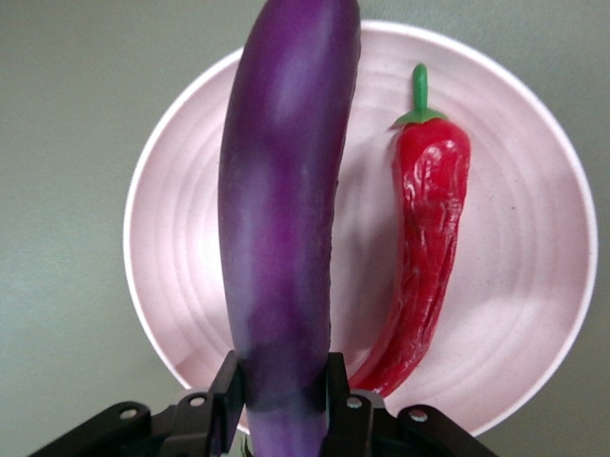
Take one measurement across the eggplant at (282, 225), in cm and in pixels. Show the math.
True size ~ 3.7 cm
Edge pixels: (218, 220), (331, 230)
Apparent size = sqrt((331 - 218)**2 + (230 - 220)**2) = 113 px
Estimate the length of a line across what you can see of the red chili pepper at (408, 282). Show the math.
True size ~ 12.6 cm
Edge pixels: (389, 393), (438, 112)
Apparent size = sqrt((438 - 389)**2 + (393 - 112)**2) = 285 px
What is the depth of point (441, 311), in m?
0.176
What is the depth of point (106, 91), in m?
0.175
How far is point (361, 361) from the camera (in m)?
0.190
